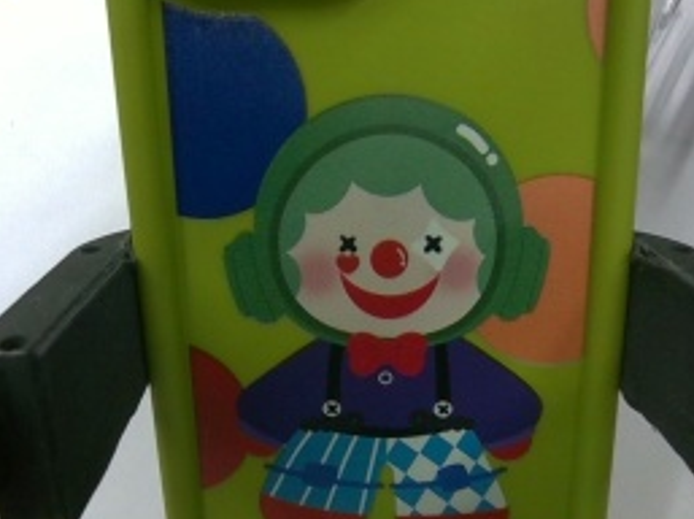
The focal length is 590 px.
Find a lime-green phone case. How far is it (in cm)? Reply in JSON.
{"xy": [376, 71], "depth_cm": 7.6}
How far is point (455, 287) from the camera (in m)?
0.080
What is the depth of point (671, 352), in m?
0.073
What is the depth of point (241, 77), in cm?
7.7
